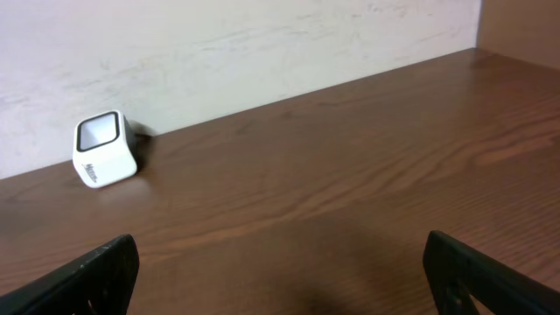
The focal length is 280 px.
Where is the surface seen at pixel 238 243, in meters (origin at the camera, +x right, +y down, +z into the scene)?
(-0.042, 0.095, 0.308)

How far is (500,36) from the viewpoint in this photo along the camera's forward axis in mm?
553

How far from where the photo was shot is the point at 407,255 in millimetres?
252

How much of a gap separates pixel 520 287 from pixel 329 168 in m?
0.321

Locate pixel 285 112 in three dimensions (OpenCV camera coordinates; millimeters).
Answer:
(16, -85, 553)

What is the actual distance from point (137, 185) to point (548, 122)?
1.920ft

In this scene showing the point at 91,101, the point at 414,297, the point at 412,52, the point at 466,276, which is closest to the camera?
the point at 466,276

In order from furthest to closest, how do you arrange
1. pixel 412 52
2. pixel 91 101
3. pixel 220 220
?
1. pixel 412 52
2. pixel 91 101
3. pixel 220 220

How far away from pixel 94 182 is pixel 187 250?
0.258m

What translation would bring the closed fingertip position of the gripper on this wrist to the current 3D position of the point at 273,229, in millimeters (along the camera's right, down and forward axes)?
(-4, 46, 218)

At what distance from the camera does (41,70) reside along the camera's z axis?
504 millimetres

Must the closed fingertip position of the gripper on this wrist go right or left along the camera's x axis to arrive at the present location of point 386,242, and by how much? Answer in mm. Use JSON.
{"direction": "right", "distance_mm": 103}

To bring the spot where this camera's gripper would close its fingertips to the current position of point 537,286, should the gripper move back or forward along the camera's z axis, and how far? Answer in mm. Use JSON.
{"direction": "back", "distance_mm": 34}

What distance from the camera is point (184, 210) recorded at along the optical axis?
1.236 feet

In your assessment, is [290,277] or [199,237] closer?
[290,277]

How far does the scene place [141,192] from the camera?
43.7 cm

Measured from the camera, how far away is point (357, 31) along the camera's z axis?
0.561 metres

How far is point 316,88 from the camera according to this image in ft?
1.995

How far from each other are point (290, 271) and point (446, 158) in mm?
235

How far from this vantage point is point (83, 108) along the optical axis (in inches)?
21.60

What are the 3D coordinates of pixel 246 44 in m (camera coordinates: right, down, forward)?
(-0.059, -0.213, 0.539)

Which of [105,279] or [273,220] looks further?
[273,220]

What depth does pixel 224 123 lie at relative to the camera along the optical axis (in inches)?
22.51

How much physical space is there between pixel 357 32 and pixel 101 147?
0.511 m

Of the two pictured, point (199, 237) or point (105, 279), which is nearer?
point (105, 279)

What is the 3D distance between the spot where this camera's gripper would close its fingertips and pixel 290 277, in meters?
0.184

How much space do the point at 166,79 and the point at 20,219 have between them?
0.334m
